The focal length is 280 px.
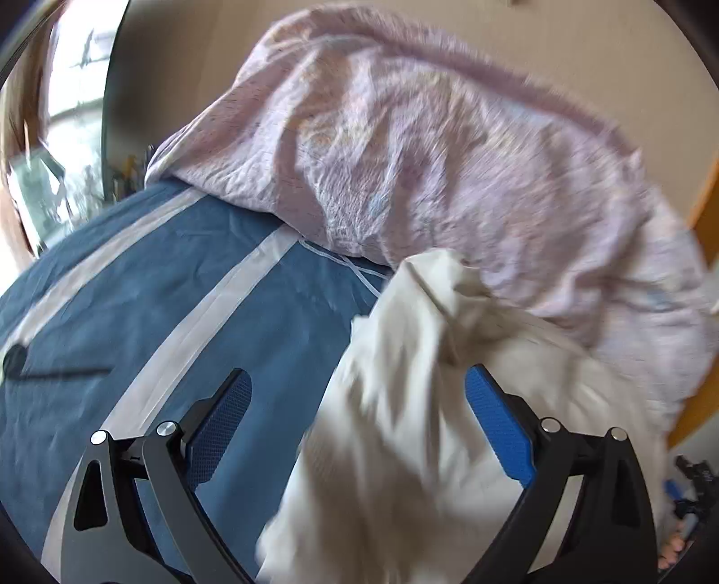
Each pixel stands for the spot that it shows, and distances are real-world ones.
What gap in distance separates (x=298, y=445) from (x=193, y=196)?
0.28 meters

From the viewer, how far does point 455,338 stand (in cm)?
14.2

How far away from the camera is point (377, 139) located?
22.9 cm

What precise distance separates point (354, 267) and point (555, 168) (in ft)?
0.82

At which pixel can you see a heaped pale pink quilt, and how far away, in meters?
(427,148), 0.229 meters

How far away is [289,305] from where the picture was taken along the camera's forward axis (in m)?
0.23

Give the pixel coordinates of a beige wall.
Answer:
(202, 59)

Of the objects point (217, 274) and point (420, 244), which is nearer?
point (217, 274)

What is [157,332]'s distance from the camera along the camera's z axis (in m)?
0.16

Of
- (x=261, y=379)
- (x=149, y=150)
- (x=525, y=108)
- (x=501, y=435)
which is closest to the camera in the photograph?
(x=501, y=435)

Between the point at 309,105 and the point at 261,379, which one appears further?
the point at 309,105

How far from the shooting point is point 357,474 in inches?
3.81

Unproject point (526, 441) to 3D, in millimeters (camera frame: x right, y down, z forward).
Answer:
(50, 44, 62)

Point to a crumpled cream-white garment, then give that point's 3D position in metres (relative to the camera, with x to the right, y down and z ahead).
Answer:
(404, 404), at (0.020, 0.049, 0.113)

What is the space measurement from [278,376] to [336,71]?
302 mm

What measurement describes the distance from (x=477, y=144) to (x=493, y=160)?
0.85 inches

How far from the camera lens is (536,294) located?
25.0 cm

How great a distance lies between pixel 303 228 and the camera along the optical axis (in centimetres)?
28.4

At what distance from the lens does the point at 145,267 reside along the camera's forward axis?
0.19 metres

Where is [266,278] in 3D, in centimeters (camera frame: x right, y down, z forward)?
(-8.1, -1.2, 23.4)
